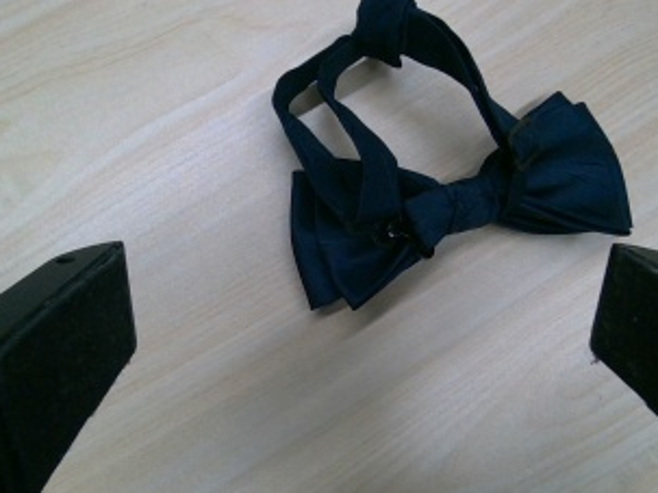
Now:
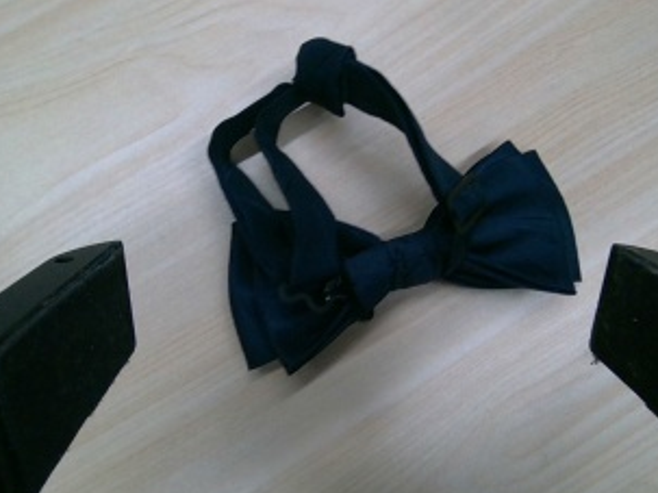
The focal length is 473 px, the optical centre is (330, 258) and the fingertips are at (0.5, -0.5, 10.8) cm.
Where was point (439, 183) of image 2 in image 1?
[500, 125]
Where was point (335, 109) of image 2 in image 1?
[393, 61]
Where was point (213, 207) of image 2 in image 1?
[275, 158]
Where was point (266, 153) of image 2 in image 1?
[327, 104]
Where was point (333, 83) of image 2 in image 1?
[393, 33]
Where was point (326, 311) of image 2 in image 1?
[390, 248]
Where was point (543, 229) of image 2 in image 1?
[596, 175]
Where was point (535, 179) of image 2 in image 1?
[585, 128]
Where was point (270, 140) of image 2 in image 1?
[330, 92]
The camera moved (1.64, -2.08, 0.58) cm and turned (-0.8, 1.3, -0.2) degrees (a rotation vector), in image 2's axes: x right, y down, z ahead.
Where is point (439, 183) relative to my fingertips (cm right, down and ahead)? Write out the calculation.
Same point in image 1: (500, 125)
Lens distortion: small
With the camera's turn undone = (500, 125) rotated by (0.8, -1.3, 0.2) degrees = (489, 119)
Parallax in y = 119 − 183 = -64 px
Pixels from centre = 119 − 258 = -139 px
Depth = (focal length × move down − pixels from centre × move ahead) / parallax = (473 × (-2.08) − (-139) × 0.58) / (-64) = (-983.84 − (-80.62)) / (-64) = -903.22 / (-64) = 14.1 cm
Right of the camera = (x − centre x) × depth / focal length = (439 − 330) × 14.1 / 473 = 3.2 cm
Down from the camera = (y − centre y) × depth / focal length = (183 − 258) × 14.1 / 473 = -2.2 cm
Offset = (right, down, depth) − fingertips = (3.2, -2.2, 14.1) − (0.5, -0.5, 10.8) = (2.7, -1.7, 3.3) cm
Between the fingers? no
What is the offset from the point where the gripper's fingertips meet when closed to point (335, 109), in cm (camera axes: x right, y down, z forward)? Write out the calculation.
Same point in image 1: (393, 61)
Lens distortion: small
With the camera's turn undone = (393, 61) rotated by (0.8, -1.3, 0.2) degrees = (383, 54)
Parallax in y = 54 − 109 = -55 px
Pixels from centre = 54 − 258 = -204 px
Depth = (focal length × move down − pixels from centre × move ahead) / parallax = (473 × (-2.08) − (-204) × 0.58) / (-55) = (-983.84 − (-118.32)) / (-55) = -865.52 / (-55) = 15.7 cm
Right of the camera = (x − centre x) × depth / focal length = (335 − 330) × 15.7 / 473 = 0.2 cm
Down from the camera = (y − centre y) × depth / focal length = (109 − 258) × 15.7 / 473 = -4.9 cm
Offset = (right, down, depth) − fingertips = (0.2, -4.9, 15.7) − (0.5, -0.5, 10.8) = (-0.3, -4.4, 4.9) cm
Between the fingers? no
